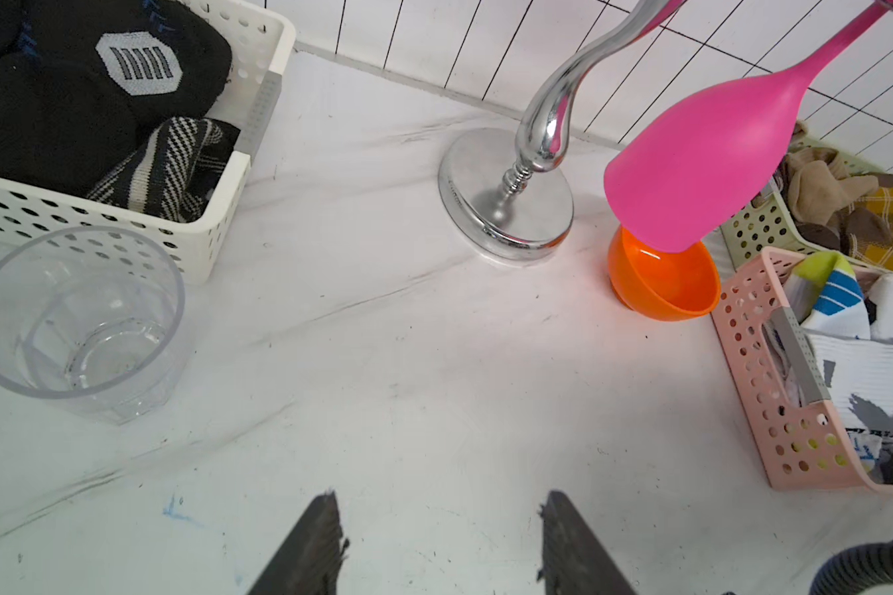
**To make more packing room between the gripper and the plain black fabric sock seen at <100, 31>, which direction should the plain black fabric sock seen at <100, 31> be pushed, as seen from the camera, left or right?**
left

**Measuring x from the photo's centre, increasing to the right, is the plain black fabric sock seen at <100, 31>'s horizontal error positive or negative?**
negative

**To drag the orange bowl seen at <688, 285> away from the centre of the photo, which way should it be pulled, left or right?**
right

